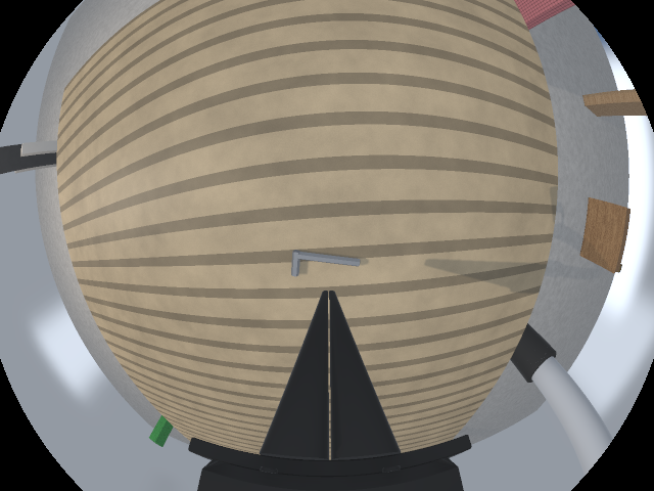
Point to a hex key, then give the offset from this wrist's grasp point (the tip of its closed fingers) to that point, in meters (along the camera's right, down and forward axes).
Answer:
[319, 258], offset (-0.007, -0.019, 0.051)

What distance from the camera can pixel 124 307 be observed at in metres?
0.221

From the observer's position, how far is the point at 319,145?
157 millimetres

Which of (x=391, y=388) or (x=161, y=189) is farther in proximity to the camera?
(x=391, y=388)

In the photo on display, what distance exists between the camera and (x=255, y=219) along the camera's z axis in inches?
6.93

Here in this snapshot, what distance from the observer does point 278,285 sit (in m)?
0.194

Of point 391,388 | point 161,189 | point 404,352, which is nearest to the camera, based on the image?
point 161,189

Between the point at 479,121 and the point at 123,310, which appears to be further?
the point at 123,310

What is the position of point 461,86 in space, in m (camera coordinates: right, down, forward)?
(0.123, -0.146, 0.132)

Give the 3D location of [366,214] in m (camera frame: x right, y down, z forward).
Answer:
(0.032, -0.025, 0.172)

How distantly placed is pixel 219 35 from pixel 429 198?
0.853 ft

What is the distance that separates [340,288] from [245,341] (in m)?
0.129

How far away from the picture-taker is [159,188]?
0.168 metres

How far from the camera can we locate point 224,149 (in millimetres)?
158

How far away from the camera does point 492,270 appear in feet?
0.606

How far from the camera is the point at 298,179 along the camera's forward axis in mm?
165

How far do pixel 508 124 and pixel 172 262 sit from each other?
0.383m

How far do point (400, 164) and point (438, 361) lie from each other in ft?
0.792
